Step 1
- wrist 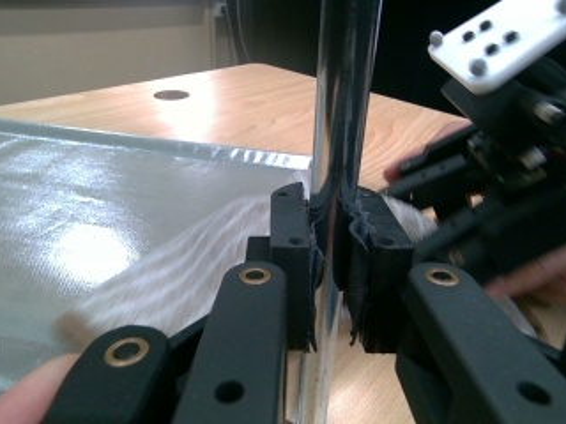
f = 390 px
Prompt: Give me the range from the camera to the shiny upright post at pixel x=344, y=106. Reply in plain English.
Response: The picture puts the shiny upright post at pixel x=344, y=106 at a depth of 3 in.

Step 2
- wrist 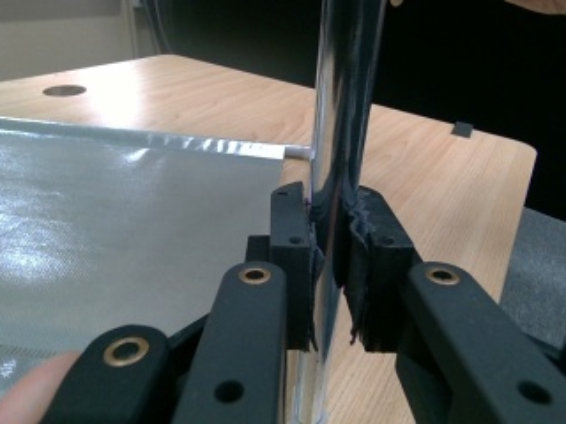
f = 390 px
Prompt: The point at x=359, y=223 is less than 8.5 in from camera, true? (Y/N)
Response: Y.

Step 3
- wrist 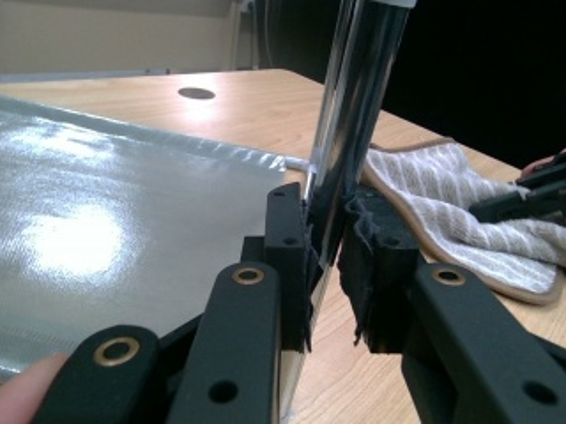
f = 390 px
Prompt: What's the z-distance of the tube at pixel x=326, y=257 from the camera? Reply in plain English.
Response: The tube at pixel x=326, y=257 appears at a camera distance of 4 in.

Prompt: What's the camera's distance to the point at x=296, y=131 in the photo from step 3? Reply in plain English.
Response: By my estimate, the point at x=296, y=131 in the photo from step 3 is 18 in from the camera.

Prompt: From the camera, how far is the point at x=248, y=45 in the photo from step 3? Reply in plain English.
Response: In camera coordinates, the point at x=248, y=45 in the photo from step 3 has a depth of 77 in.

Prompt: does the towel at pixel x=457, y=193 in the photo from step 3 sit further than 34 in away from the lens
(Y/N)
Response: N.

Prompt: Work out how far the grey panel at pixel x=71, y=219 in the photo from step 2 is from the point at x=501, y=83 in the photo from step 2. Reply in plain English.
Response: A straight line from the grey panel at pixel x=71, y=219 in the photo from step 2 to the point at x=501, y=83 in the photo from step 2 would be 43 in long.

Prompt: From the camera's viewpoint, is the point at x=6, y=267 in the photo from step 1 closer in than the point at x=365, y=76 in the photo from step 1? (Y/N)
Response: N.

